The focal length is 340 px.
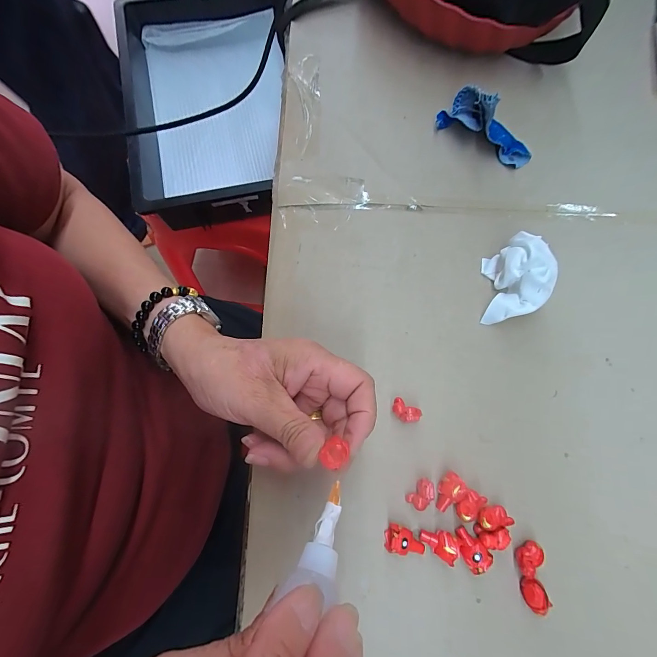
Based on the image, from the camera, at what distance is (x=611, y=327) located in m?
0.274

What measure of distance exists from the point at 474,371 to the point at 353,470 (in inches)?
4.65

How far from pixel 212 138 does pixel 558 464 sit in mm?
686

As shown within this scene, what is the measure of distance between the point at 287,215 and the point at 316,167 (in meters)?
0.055

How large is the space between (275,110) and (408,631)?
0.713 meters

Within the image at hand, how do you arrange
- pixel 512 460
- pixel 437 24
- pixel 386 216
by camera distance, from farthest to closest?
pixel 437 24 > pixel 386 216 > pixel 512 460

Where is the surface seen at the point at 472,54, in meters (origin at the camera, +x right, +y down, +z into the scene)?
(0.148, -0.281, 0.345)

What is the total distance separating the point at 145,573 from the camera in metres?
0.242

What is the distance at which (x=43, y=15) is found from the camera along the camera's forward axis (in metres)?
0.502

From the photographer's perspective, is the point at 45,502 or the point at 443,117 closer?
the point at 45,502

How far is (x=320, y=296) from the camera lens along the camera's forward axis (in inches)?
10.81

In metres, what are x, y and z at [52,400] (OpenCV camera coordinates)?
(-0.147, 0.038, 0.179)

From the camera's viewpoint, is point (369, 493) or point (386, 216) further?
point (386, 216)

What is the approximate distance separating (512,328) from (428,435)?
4.22 inches

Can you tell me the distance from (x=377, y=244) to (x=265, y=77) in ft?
1.590

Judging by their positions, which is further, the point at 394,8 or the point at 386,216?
the point at 394,8

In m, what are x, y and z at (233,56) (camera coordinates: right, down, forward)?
(-0.190, -0.544, 0.674)

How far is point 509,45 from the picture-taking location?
1.100ft

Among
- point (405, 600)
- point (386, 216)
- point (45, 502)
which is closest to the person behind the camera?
point (45, 502)

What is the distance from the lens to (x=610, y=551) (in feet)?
0.756

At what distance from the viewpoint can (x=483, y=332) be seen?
26.5 cm

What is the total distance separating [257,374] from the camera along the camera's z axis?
19.8 centimetres

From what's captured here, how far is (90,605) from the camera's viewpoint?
0.695 feet
